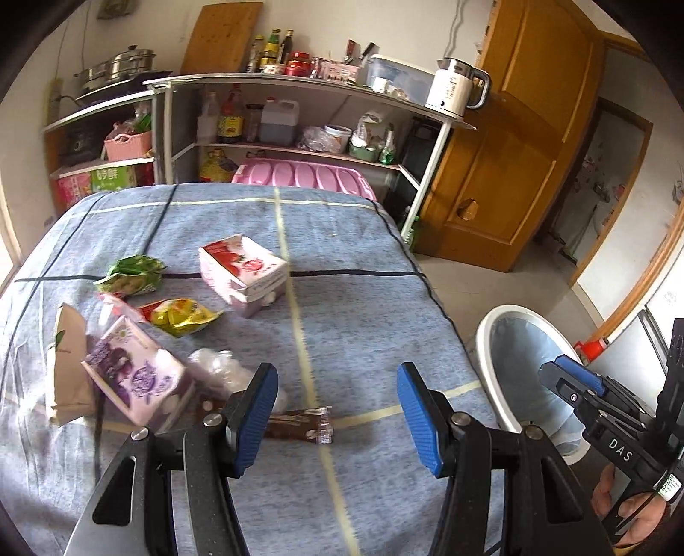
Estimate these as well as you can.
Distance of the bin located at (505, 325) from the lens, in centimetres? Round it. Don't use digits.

thirty-three centimetres

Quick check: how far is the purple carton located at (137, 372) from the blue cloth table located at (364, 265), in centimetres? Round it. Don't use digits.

twenty-five centimetres

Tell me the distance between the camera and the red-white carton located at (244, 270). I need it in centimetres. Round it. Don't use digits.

twenty-one centimetres

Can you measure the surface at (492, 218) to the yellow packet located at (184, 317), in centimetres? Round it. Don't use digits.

one hundred forty-six centimetres

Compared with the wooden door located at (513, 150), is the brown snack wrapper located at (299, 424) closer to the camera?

yes

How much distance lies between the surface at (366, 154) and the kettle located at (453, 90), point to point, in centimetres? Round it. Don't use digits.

fifty-two centimetres

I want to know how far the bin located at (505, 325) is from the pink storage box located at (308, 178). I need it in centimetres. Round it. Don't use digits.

eighty-eight centimetres

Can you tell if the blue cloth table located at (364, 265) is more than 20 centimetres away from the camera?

yes

